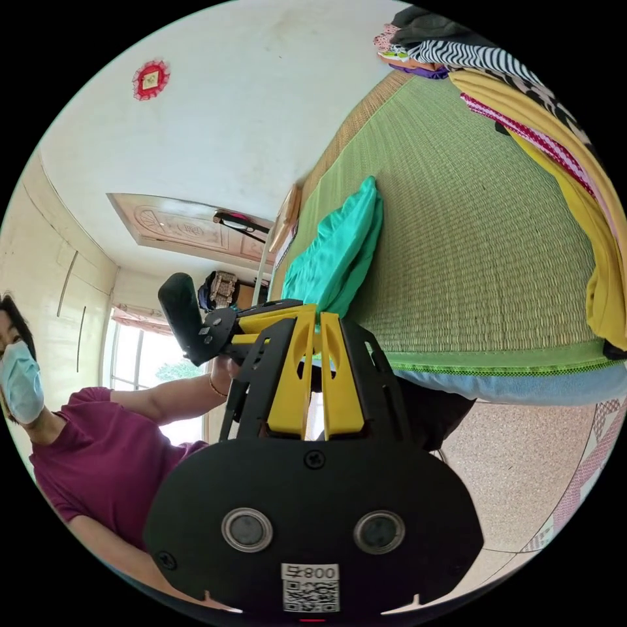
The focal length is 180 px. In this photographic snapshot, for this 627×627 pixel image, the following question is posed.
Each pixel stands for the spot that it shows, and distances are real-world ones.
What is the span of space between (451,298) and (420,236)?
12.2 cm

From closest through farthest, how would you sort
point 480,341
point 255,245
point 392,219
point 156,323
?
point 480,341 < point 392,219 < point 255,245 < point 156,323

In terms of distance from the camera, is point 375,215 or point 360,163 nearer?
point 375,215

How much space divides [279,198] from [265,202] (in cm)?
14.3

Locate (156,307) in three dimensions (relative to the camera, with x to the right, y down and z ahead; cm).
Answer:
(-319.2, -21.6, 280.6)

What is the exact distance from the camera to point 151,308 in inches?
109.55

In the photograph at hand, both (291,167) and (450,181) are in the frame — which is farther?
(291,167)

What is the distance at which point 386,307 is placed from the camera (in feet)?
0.987

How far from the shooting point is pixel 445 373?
0.187 metres

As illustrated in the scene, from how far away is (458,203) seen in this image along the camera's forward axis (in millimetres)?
190

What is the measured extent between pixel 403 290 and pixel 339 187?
54.1 cm

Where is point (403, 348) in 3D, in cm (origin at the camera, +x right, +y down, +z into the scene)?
(12.5, 4.4, 25.1)

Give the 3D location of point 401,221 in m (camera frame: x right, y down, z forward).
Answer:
(0.157, -0.181, 0.295)

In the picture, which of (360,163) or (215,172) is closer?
(360,163)

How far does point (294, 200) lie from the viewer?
1061mm

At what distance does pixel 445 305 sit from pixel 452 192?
18.3 centimetres

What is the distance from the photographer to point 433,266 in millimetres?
227

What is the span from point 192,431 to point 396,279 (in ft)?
15.236

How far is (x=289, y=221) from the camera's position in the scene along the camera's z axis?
1.036 metres

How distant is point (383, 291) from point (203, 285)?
3024 mm

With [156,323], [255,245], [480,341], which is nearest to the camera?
[480,341]

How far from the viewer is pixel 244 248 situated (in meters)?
2.206

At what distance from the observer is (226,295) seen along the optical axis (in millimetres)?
2615
